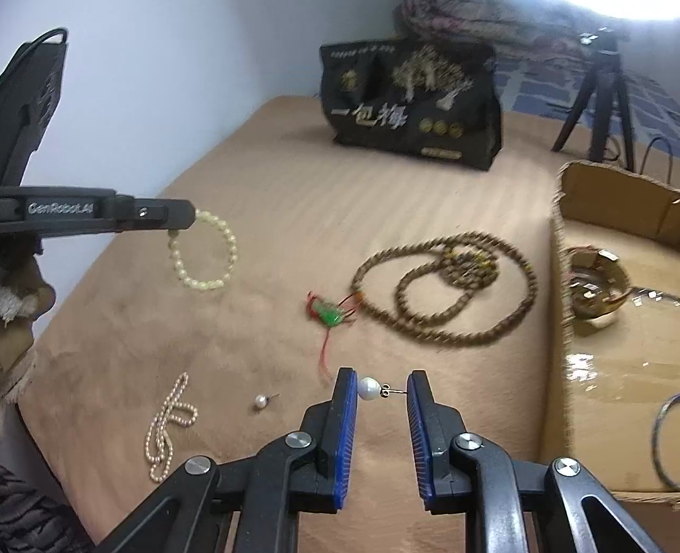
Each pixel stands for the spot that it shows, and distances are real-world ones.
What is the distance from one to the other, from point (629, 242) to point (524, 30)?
3.035ft

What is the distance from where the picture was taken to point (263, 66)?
0.587m

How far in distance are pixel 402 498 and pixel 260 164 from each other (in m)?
0.446

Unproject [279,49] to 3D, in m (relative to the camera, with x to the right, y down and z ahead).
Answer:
(-0.149, -0.503, 0.596)

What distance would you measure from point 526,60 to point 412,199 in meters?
0.885

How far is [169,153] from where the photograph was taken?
0.496m

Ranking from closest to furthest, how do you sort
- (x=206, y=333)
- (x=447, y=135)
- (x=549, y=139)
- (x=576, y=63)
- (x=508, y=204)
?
(x=206, y=333) < (x=508, y=204) < (x=447, y=135) < (x=549, y=139) < (x=576, y=63)

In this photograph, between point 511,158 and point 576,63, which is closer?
point 511,158

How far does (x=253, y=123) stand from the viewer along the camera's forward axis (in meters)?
0.588

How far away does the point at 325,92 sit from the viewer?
0.404m

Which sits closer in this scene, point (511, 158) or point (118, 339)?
point (118, 339)

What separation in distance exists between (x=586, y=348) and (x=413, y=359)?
0.123 m

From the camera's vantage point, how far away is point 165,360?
10.24 inches

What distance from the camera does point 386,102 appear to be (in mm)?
364

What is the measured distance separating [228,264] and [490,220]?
25.9cm

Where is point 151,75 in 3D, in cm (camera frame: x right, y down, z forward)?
(-32.3, -33.3, 40.5)

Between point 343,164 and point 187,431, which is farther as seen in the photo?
point 343,164

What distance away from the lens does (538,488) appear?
0.186 ft

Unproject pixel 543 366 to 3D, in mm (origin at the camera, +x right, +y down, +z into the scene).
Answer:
(132, 58, 179)

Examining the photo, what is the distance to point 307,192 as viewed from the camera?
0.373 m

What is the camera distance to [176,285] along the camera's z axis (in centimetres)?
32.0

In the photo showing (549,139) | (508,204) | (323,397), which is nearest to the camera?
(323,397)

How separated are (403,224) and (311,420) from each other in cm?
23.8
